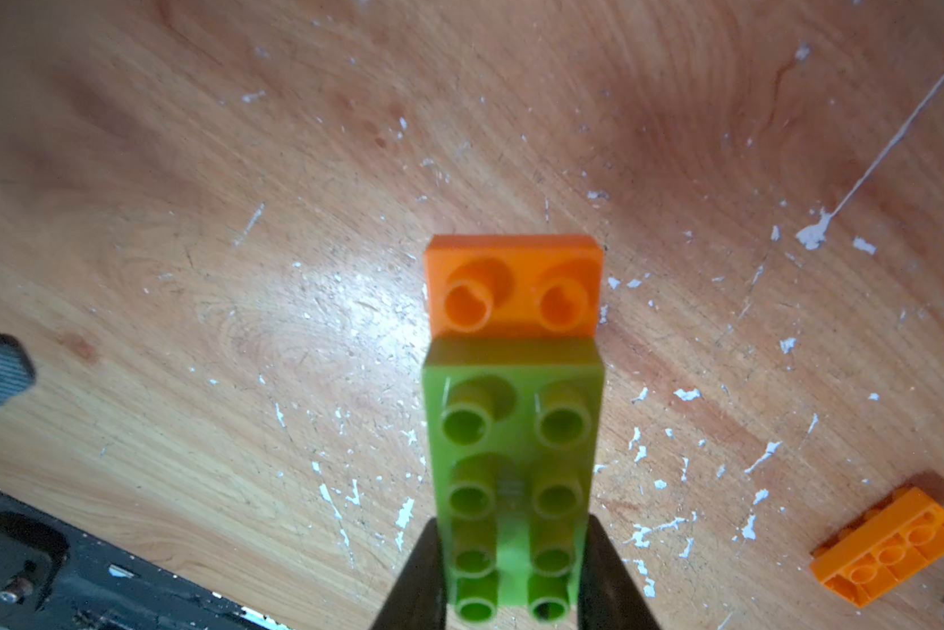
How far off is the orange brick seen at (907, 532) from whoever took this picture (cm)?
The depth is 18.3 centimeters.

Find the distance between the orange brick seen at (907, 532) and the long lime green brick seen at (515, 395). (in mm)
Estimated: 236 millimeters.

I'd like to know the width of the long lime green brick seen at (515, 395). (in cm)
Around 3.2 centimeters across.

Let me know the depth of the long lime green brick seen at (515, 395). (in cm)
It's roughly 6.9 centimeters from the lens.

